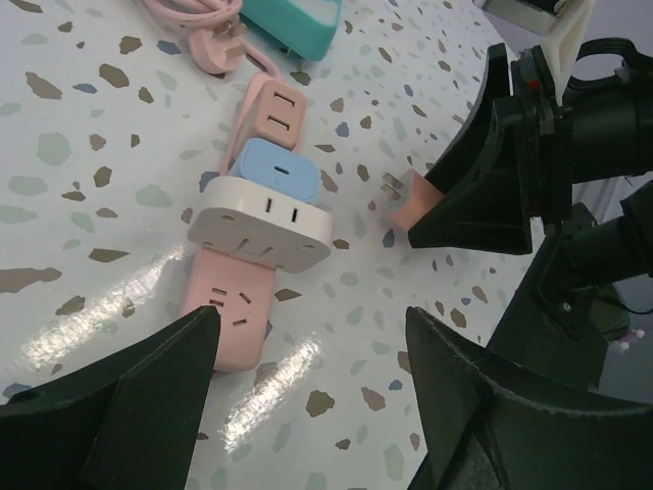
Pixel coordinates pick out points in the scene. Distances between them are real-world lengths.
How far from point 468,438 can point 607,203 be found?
61.6 centimetres

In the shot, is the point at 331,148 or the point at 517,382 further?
the point at 331,148

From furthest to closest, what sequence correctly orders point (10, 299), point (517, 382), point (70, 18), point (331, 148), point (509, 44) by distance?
point (509, 44)
point (331, 148)
point (70, 18)
point (10, 299)
point (517, 382)

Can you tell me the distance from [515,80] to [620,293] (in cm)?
40.1

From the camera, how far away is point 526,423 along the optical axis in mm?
60

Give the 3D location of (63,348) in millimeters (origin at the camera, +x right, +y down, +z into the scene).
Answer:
(-128, 48, 187)

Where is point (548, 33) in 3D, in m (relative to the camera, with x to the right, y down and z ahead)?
(0.101, -0.101, 0.185)

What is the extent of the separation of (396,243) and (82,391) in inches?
10.77

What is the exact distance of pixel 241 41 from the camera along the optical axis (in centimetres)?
31.1

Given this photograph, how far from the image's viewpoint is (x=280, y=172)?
203 millimetres

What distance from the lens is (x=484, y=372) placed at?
0.085 metres

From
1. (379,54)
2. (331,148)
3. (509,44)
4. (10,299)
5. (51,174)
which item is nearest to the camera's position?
(10,299)

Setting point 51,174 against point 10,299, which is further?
point 51,174

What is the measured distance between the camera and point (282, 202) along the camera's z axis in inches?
7.02

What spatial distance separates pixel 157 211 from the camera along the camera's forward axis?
234mm

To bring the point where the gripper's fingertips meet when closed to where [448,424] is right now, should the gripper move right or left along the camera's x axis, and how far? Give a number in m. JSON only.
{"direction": "right", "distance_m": 0.037}

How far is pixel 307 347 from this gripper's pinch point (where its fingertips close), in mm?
111

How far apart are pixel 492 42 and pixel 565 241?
1.070 feet

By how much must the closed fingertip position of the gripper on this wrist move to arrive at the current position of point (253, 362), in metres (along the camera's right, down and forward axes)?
(-0.033, 0.034, 0.056)

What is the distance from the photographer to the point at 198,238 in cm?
19.7

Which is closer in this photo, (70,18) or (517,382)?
(517,382)

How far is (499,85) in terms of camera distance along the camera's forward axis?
0.803 ft

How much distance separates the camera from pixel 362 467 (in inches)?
9.51

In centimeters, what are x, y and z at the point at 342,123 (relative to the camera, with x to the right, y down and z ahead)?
(0.8, -10.9, 34.6)

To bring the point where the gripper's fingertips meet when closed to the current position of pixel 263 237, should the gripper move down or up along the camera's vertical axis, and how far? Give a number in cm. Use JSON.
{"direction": "up", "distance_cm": 3.0}

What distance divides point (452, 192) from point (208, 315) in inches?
6.95

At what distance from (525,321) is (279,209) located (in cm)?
29.4
